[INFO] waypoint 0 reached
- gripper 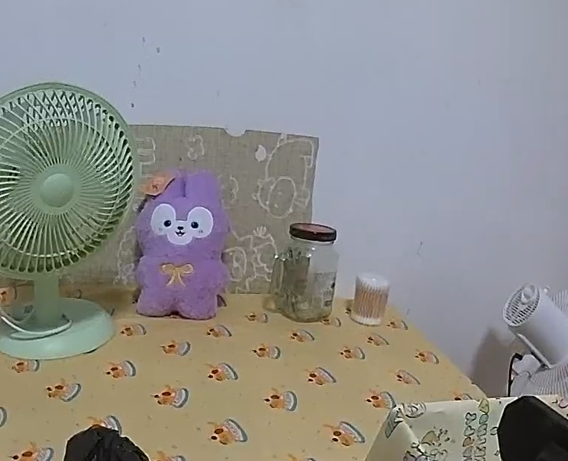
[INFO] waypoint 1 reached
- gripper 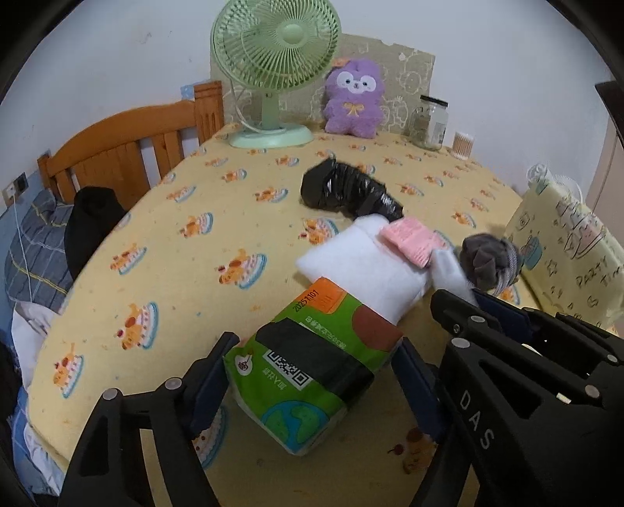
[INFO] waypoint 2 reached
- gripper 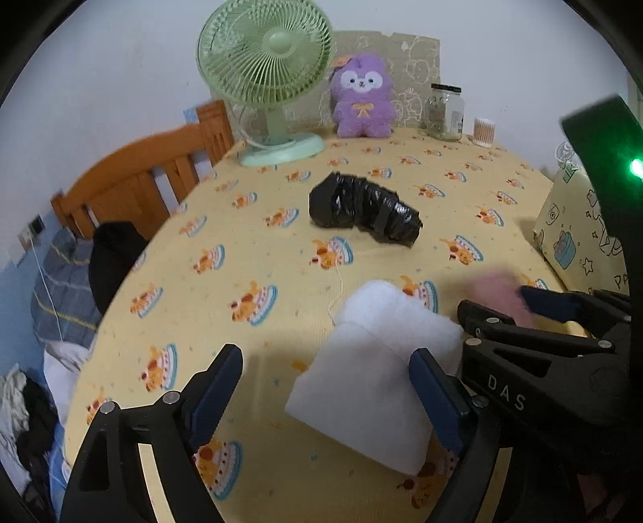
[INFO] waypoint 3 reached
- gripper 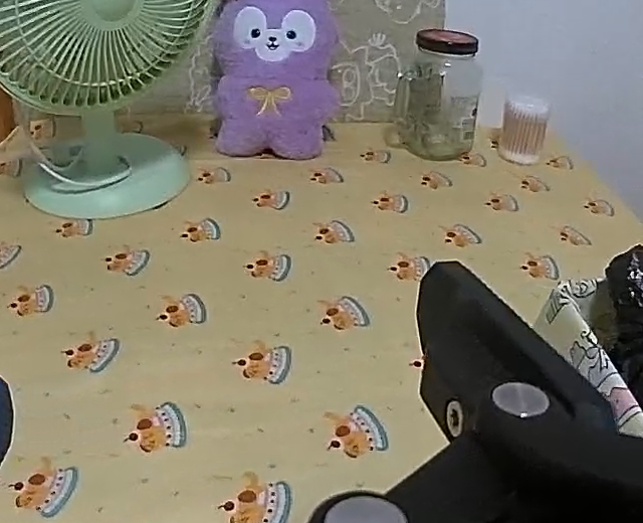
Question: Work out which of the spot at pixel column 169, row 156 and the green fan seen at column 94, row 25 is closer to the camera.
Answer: the green fan seen at column 94, row 25

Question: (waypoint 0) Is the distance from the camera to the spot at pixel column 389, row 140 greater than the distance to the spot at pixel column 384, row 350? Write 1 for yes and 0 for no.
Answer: 1

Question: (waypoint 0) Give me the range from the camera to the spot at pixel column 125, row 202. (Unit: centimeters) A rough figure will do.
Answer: 52 cm

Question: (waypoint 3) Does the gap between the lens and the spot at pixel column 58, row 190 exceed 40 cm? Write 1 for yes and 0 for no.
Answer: 1

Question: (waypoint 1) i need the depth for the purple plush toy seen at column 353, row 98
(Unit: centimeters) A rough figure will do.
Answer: 43 cm

